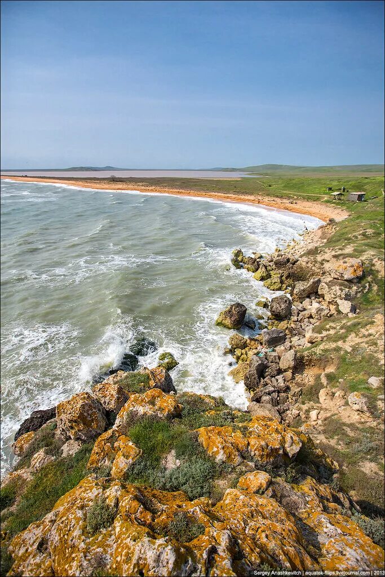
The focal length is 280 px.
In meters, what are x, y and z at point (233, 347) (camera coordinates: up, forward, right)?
(-3.79, 18.22, 2.65)

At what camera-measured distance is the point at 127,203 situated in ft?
262

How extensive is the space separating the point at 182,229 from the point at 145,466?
44199 mm

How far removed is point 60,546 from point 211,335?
15.1 meters

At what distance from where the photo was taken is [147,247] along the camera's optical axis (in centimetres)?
3909

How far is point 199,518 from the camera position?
5500mm

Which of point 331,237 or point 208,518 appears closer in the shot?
point 208,518

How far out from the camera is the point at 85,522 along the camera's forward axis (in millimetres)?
5410

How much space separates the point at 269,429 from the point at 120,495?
4845 mm

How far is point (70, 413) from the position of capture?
9758 mm

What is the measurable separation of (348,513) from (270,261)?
2599cm

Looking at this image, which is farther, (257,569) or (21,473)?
(21,473)

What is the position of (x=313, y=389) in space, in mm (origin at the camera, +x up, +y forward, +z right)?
(-4810, 13445, 5761)

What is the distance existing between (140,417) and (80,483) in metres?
2.64

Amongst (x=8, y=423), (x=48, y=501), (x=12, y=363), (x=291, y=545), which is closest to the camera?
(x=291, y=545)

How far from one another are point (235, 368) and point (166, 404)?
7.71m

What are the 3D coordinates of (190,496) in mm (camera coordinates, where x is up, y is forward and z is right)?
(-4940, 6727, -54)

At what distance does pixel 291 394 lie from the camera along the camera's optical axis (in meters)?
13.8

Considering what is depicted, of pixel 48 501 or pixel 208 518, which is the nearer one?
pixel 208 518

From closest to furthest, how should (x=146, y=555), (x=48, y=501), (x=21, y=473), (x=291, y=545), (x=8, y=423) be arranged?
(x=146, y=555), (x=291, y=545), (x=48, y=501), (x=21, y=473), (x=8, y=423)

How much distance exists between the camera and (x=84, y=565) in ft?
15.4

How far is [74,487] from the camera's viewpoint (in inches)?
303

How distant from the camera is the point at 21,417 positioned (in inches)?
539
